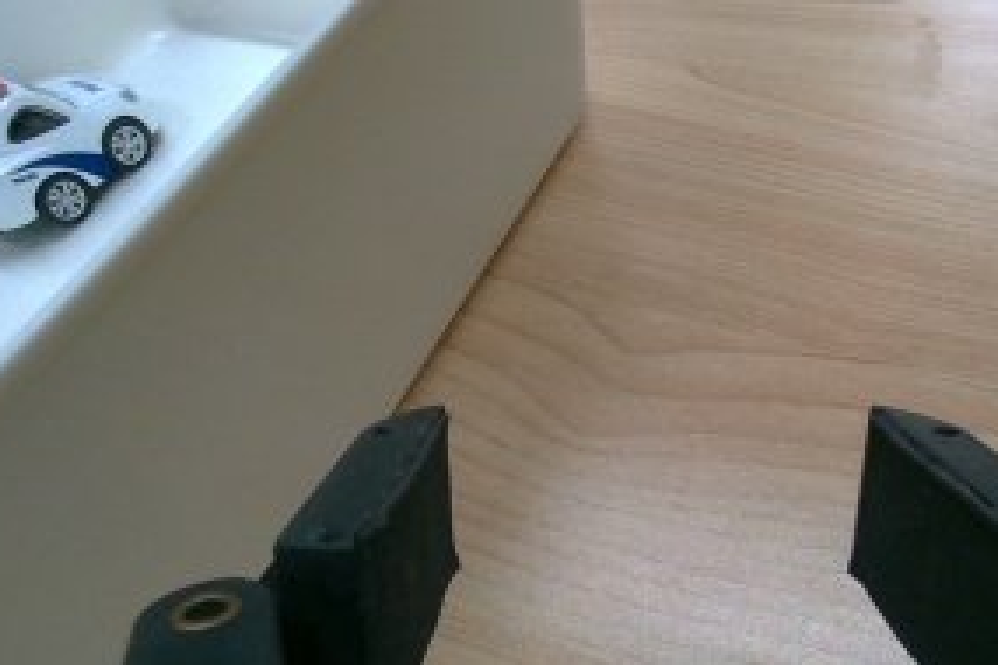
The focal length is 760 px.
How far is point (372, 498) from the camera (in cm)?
7.5
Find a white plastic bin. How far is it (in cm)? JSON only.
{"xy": [285, 225], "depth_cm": 12.5}
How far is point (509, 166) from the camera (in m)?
0.20
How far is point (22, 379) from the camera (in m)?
0.09
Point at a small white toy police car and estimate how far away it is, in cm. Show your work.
Location: (22, 145)
Edge pixels: (29, 225), (39, 82)
Span in pixels = √((39 - 29)² + (225 - 82)²) = 143 px
Actual span ≈ 4.3 cm
Distance = focal length × actual span / span in pixels = 760 × 4.3 / 143 = 22.9 cm
